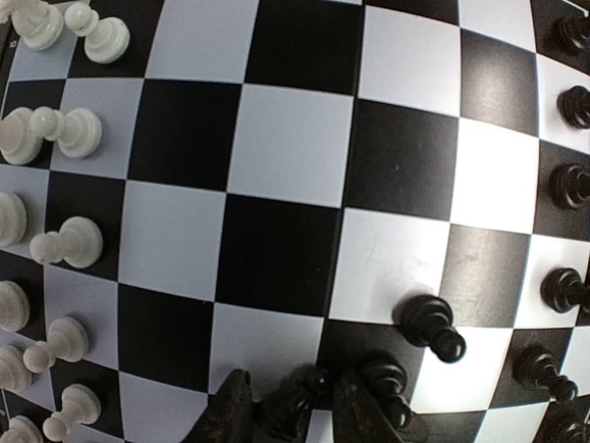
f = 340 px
- What lateral and vertical jog brings the TCP onto the line toward the black pawn at (x=427, y=314)?
- right: 36 mm, up: 25 mm
- How far are the gripper fingertips from the board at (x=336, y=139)?
- 73 mm
